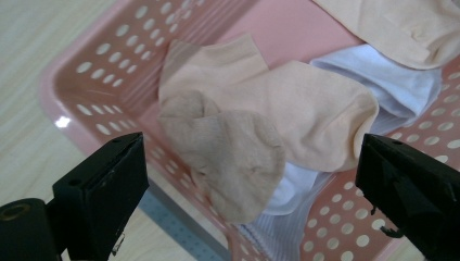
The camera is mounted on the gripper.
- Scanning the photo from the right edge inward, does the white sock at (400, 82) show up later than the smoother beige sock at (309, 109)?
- no
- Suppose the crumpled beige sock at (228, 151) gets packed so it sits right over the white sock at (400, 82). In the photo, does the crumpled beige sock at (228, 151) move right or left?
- right
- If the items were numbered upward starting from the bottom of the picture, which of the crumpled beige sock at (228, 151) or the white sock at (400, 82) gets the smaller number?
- the crumpled beige sock
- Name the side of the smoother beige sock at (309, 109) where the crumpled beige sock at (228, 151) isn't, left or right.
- right
